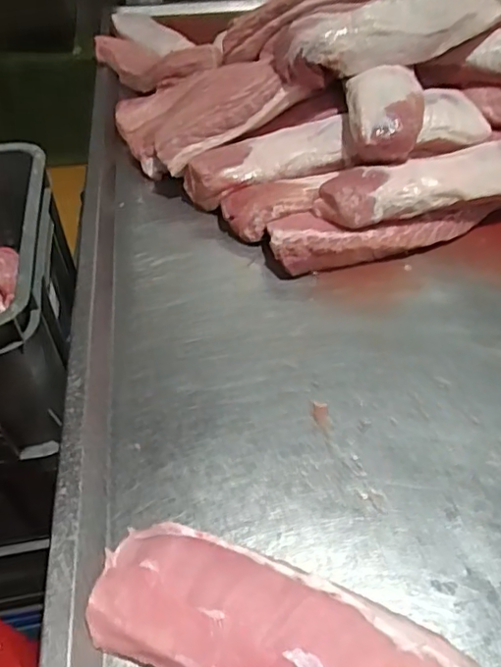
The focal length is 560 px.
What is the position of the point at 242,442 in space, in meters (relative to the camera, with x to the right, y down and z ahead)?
(-0.010, 0.127, 0.653)

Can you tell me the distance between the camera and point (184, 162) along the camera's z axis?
97.8cm

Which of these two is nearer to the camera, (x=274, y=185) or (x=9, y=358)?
(x=9, y=358)

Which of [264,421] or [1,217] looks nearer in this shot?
[264,421]

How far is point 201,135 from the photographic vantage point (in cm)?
97.2

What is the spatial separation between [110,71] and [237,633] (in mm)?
1321

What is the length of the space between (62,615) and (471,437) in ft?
1.550

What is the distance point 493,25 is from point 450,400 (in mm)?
778

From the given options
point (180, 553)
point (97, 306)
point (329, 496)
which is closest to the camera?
point (180, 553)

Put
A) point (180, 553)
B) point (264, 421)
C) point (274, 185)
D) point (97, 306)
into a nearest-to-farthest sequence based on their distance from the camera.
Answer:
point (180, 553) < point (264, 421) < point (97, 306) < point (274, 185)

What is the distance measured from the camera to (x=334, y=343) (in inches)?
30.28

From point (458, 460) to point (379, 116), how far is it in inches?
21.47

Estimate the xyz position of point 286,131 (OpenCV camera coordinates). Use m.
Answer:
(0.064, -0.359, 1.007)

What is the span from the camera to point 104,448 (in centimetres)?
64.0

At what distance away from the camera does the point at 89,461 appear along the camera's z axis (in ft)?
2.043

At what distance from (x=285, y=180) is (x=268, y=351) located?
34.5cm

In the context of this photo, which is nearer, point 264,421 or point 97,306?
point 264,421

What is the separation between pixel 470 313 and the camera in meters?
0.812

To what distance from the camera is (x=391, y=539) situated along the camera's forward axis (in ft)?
1.869

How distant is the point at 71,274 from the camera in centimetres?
82.0

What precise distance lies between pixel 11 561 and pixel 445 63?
3.900 ft

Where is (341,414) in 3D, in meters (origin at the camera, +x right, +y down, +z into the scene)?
(0.111, 0.099, 0.684)

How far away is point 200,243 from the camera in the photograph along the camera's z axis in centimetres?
93.5
